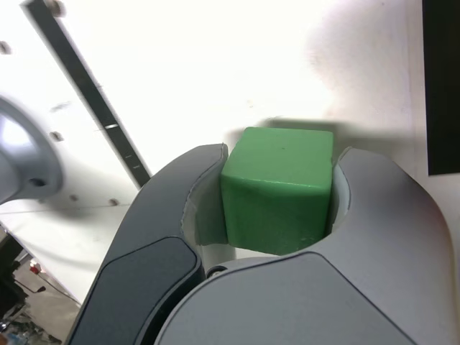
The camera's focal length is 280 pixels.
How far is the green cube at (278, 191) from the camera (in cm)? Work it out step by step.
Actual span ≈ 3.8 cm
Edge pixels: (221, 188), (331, 194)
Span in pixels = √((331 - 221)² + (194 - 188)²) = 110 px
Depth = focal length · actual span / span in pixels = 280 · 3.8 / 110 = 9.7 cm
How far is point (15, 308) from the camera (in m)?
1.955
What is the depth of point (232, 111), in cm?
15.4
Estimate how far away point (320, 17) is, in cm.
11.5
